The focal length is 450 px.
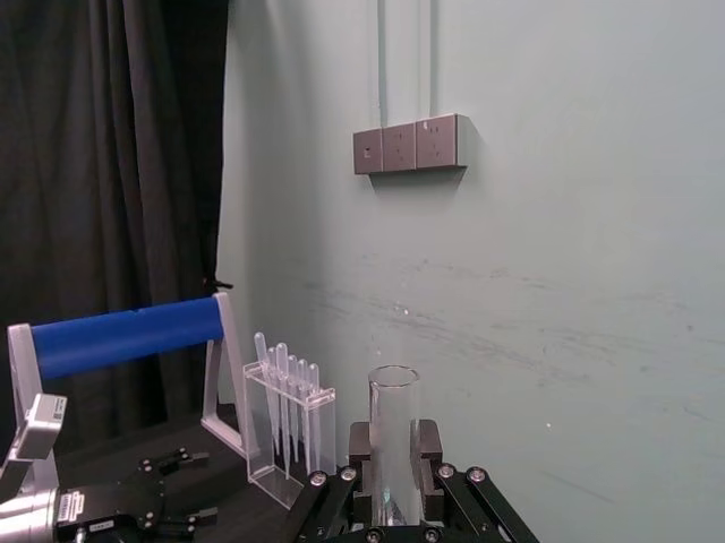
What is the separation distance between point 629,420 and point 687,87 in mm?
466

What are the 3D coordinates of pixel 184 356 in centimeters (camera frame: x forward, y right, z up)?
(101.5, -41.7, -17.9)

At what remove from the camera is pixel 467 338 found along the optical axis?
0.854 meters

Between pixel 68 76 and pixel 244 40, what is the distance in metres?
0.474

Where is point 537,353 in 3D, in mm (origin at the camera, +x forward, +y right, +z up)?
(752, 288, -127)

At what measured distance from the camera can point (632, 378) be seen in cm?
64.9

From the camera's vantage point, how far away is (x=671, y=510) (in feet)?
2.073

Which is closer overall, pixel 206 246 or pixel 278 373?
pixel 278 373

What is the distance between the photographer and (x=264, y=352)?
2.176ft

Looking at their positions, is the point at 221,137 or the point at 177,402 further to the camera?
the point at 221,137

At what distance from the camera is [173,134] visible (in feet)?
3.236

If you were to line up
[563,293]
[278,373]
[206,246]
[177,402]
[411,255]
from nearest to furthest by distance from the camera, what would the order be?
1. [278,373]
2. [563,293]
3. [411,255]
4. [177,402]
5. [206,246]

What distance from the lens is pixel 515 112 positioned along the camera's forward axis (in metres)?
0.729

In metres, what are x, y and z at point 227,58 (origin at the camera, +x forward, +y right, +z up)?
(1.363, -0.430, 0.680)

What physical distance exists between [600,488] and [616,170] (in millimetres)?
493

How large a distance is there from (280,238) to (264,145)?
27.1 centimetres

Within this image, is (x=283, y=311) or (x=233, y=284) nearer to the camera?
(x=283, y=311)

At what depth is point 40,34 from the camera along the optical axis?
3.380 ft

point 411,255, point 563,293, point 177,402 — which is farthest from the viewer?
point 177,402

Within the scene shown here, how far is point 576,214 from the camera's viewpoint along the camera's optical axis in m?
0.680

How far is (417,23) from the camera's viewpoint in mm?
839

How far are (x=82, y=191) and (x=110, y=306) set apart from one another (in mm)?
288

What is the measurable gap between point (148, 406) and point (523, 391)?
2.989ft
